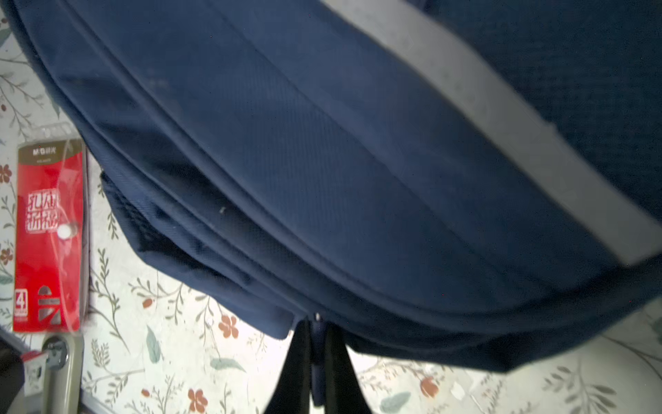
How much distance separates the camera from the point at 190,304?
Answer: ~0.194 metres
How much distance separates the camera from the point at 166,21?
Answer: ~0.073 metres
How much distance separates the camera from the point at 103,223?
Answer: ~0.212 metres
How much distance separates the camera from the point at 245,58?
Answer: ~0.067 metres
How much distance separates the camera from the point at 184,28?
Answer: ~0.071 metres
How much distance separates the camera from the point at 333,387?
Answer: ~0.063 metres
